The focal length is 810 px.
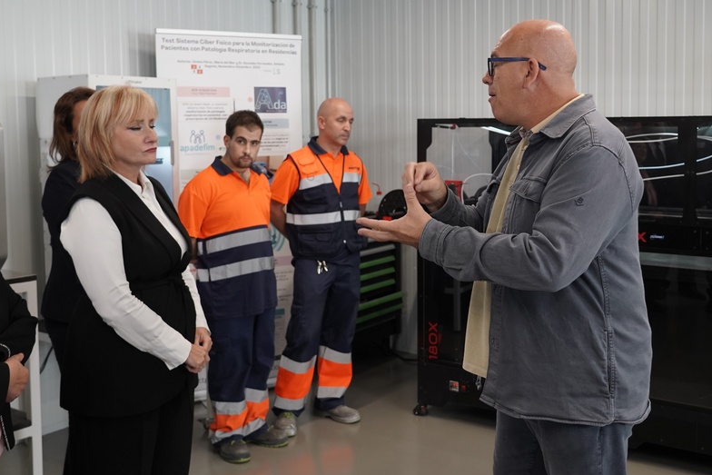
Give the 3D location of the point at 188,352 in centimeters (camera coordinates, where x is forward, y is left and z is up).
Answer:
(240, 48, -33)

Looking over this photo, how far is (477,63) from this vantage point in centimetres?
524

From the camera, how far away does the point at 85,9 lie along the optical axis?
451 cm

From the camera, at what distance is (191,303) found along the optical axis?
8.20 feet

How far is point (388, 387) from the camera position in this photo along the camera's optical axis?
5.13 meters

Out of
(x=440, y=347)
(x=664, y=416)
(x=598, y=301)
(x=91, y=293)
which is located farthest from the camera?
(x=440, y=347)

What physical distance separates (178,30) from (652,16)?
2.72 m

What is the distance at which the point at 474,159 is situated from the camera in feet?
14.5

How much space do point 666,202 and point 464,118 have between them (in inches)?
48.2

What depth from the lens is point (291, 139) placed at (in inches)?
202

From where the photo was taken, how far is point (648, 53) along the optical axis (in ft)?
14.8

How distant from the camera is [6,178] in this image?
4.25 metres

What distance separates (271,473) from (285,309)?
141 cm

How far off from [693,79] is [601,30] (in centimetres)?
63

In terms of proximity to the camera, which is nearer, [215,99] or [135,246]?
[135,246]

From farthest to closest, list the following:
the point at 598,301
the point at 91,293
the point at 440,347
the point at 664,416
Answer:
the point at 440,347, the point at 664,416, the point at 91,293, the point at 598,301

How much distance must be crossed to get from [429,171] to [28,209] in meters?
2.88

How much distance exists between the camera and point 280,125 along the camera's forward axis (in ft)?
16.6

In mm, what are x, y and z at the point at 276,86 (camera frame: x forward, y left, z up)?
(5044, 495, 943)

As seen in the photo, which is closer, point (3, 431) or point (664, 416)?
point (3, 431)

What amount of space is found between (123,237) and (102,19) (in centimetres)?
273

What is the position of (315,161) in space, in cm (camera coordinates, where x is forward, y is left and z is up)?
(432, 21, 41)

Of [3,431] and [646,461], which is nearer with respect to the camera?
[3,431]
